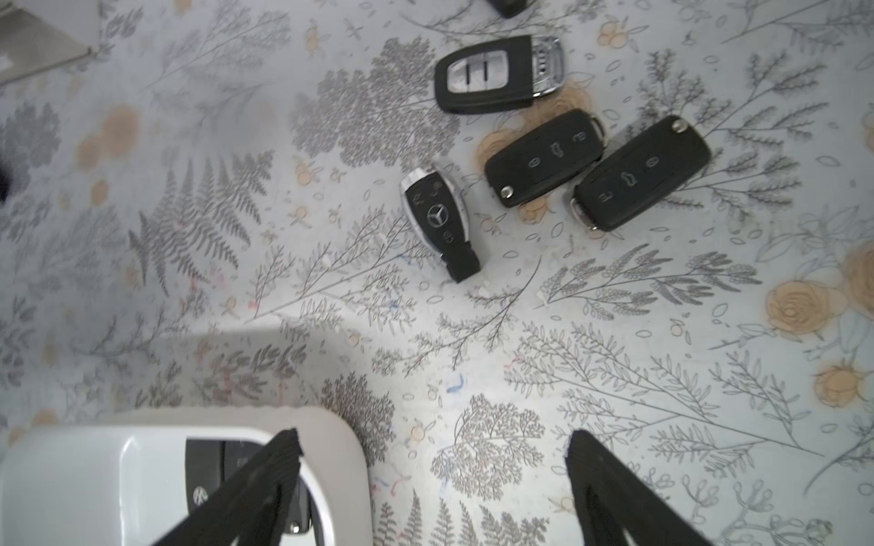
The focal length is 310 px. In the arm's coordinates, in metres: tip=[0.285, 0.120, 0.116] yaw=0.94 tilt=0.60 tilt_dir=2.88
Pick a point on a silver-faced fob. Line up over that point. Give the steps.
Silver-faced fob: at (496, 73)
Where the gripper would land: (472, 373)
Gap right in the picture ≈ 0.019 m
Gap up in the picture ≈ 0.172 m
Picture right, in the arm's axes = (cos(yaw), sin(yaw)) = (cos(0.94), sin(0.94)) = (0.590, 0.808)
Picture up, in the arm's axes = (-sin(yaw), cos(yaw)) = (-0.808, 0.590)
Move = gap right × picture right + gap up × picture up = 0.019 × (0.590, 0.808) + 0.172 × (-0.808, 0.590) = (-0.128, 0.117) m
New position = tip + move = (0.285, 0.120) + (-0.128, 0.117) = (0.157, 0.237) m
Length of the move = √((-0.128)² + 0.117²) = 0.173 m
Lined up before moving (within 0.02 m)? 0.173 ≥ 0.02, so no
